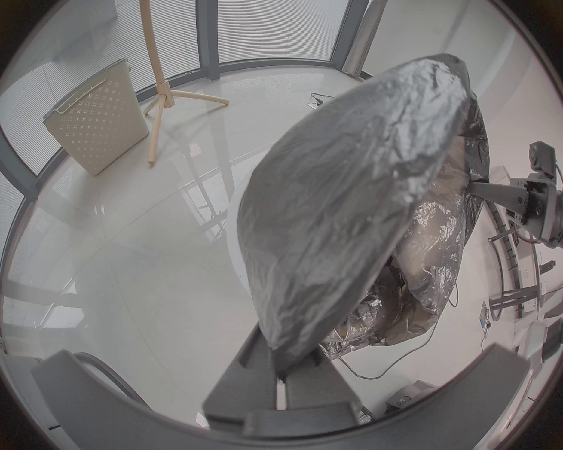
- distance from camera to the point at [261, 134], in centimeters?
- approximately 56.3 centimeters
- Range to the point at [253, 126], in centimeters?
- approximately 57.9 centimeters
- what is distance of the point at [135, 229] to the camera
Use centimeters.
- approximately 35.2 centimeters
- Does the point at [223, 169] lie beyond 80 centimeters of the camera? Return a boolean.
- false
